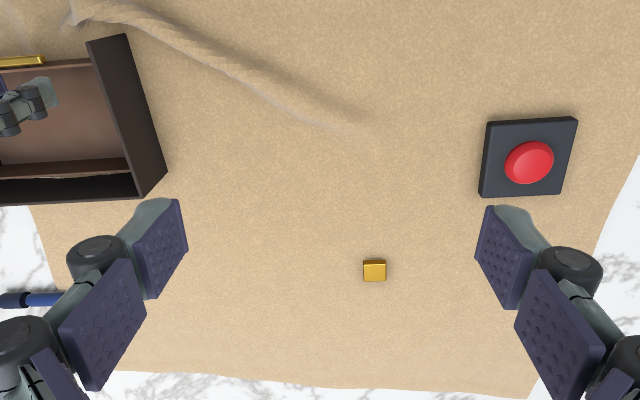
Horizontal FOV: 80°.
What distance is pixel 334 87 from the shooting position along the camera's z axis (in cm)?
39.2

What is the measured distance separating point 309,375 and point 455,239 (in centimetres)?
33.1

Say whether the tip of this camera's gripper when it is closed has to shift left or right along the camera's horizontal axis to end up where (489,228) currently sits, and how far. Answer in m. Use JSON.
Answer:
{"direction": "right", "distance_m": 0.053}

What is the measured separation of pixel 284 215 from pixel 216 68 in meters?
0.186

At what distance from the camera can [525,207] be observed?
451mm

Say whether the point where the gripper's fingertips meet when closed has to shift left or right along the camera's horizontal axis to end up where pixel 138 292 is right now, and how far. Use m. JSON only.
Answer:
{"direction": "left", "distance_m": 0.056}

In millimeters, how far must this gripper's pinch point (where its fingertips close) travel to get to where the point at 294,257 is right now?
371

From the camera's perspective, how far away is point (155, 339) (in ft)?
1.949

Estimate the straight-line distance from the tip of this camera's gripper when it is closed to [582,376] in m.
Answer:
0.083

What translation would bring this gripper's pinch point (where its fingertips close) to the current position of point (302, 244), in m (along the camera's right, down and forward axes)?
(-0.026, 0.047, 0.352)

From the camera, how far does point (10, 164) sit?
0.445m

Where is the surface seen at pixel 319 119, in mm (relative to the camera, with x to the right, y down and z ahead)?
(-1, -83, 396)

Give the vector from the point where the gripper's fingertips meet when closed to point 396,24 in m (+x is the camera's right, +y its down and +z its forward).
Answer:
(0.068, -0.175, 0.222)

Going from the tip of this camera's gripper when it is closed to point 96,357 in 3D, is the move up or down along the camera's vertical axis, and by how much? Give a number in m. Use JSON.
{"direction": "down", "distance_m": 0.028}

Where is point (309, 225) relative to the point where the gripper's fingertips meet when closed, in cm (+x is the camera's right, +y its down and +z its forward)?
(-1.7, 2.2, 33.7)

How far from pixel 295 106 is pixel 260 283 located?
25.8cm

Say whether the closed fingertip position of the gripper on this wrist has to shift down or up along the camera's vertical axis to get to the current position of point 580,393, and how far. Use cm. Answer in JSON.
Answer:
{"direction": "down", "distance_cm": 3.4}

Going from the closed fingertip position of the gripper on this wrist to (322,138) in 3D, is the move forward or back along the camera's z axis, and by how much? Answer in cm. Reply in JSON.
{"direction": "forward", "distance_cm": 28.1}

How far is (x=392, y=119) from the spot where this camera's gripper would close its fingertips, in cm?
29.0

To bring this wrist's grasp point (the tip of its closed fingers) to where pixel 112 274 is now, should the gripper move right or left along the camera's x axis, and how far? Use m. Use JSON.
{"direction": "left", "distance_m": 0.057}
